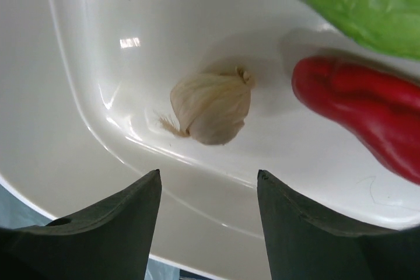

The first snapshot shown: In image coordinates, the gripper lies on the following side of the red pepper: left.
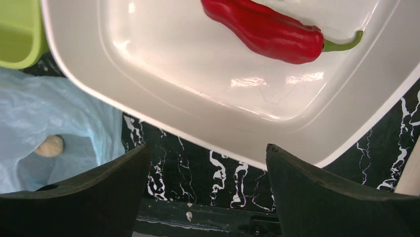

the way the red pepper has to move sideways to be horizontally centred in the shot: left.
